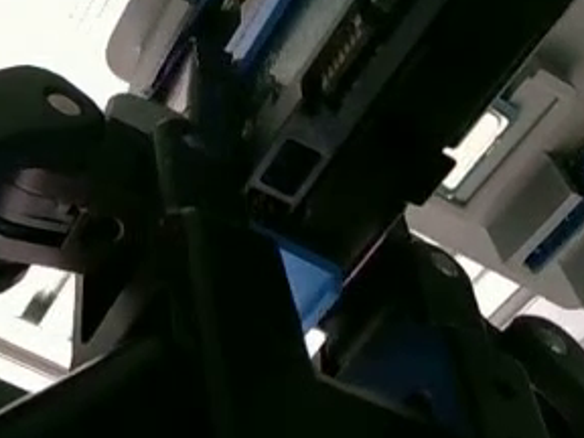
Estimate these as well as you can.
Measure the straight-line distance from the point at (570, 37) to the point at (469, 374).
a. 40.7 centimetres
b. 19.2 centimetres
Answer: b.
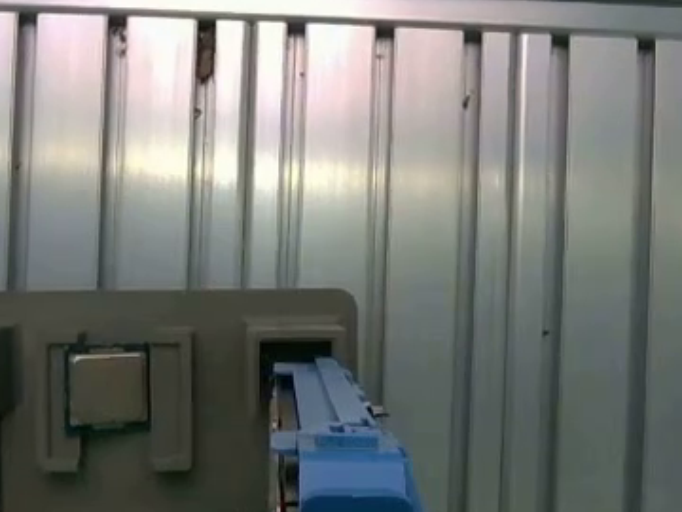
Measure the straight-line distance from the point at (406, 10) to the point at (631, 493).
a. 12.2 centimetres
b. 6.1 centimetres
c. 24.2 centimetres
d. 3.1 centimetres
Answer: c.
